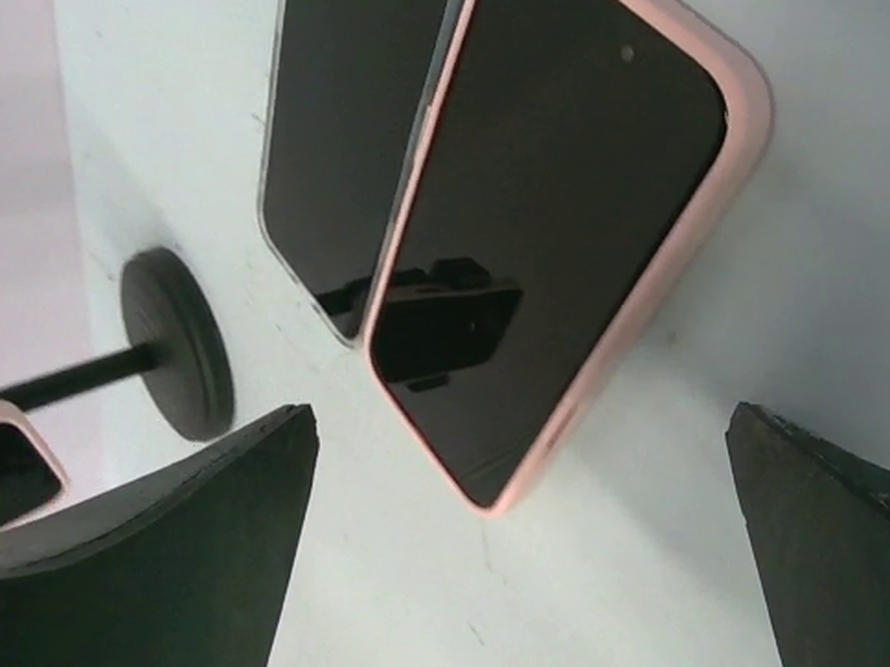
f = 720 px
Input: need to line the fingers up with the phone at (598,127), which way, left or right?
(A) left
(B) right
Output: B
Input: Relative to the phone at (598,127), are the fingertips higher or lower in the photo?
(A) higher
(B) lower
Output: B
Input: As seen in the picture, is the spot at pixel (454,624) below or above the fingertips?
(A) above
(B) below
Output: B
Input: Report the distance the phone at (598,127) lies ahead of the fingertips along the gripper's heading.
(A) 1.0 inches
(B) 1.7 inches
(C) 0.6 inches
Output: B
